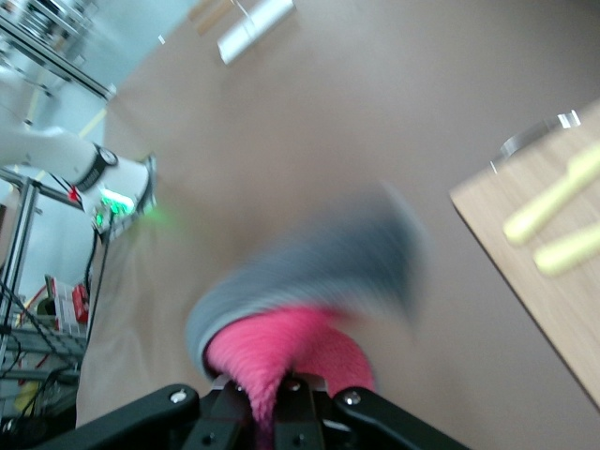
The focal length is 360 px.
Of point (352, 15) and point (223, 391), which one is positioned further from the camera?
point (352, 15)

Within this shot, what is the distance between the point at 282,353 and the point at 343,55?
0.699 m

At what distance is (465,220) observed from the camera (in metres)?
0.461

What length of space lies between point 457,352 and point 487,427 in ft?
0.251

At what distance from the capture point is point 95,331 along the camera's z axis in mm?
845

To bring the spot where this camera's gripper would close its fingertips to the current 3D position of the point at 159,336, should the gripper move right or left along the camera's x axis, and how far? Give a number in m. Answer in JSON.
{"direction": "left", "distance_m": 0.270}

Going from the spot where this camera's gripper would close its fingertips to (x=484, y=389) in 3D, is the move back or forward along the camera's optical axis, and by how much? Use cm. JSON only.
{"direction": "forward", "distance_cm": 22.4}

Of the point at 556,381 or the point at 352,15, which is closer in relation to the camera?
the point at 556,381

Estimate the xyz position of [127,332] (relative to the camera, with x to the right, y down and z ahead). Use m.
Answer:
(-0.375, 0.228, 0.775)

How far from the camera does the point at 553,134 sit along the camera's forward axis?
0.439 metres

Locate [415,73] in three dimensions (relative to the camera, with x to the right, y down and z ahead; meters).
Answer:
(0.188, -0.253, 0.596)

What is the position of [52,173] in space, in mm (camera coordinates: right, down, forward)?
(-605, -128, 872)

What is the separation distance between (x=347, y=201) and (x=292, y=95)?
306 millimetres

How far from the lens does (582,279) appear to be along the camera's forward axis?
0.369 metres

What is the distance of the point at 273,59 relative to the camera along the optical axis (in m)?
0.845

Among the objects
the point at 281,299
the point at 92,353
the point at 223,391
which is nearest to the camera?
the point at 223,391

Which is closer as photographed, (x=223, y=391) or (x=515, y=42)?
(x=223, y=391)

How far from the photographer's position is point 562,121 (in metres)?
0.440

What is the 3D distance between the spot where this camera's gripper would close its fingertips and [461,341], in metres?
0.328

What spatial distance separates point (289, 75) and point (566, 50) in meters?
0.501

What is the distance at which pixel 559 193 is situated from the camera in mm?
405

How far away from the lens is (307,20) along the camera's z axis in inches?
32.55

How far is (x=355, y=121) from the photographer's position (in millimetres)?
630

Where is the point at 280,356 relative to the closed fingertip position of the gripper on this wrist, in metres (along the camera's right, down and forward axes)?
(0.003, -0.012, -0.032)

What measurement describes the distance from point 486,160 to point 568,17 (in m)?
0.227

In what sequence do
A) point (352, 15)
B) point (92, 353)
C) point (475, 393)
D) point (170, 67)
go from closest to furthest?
point (475, 393)
point (352, 15)
point (92, 353)
point (170, 67)

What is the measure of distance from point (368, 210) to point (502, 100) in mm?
235
